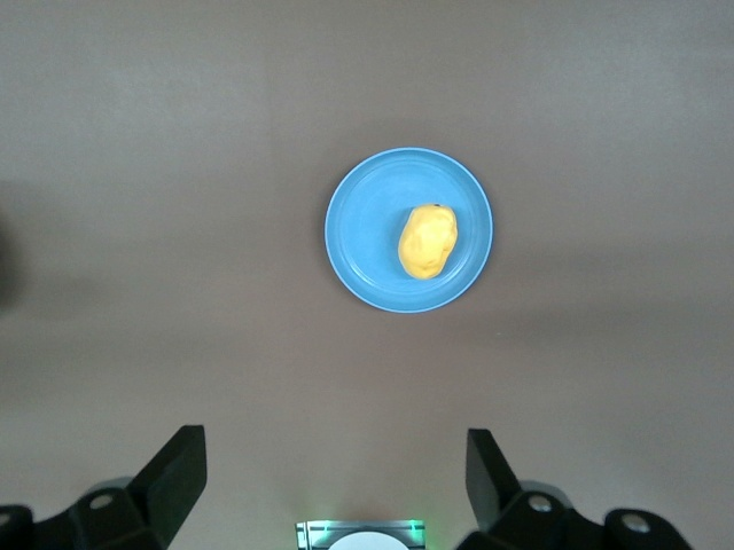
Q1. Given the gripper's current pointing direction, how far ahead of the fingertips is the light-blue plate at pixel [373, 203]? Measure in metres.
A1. roughly 0.384 m

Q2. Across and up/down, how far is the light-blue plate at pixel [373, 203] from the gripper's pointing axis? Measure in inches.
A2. 0.7 in to the right; 4.1 in up

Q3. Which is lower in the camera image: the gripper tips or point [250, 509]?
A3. point [250, 509]

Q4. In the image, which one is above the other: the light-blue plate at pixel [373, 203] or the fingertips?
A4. the light-blue plate at pixel [373, 203]

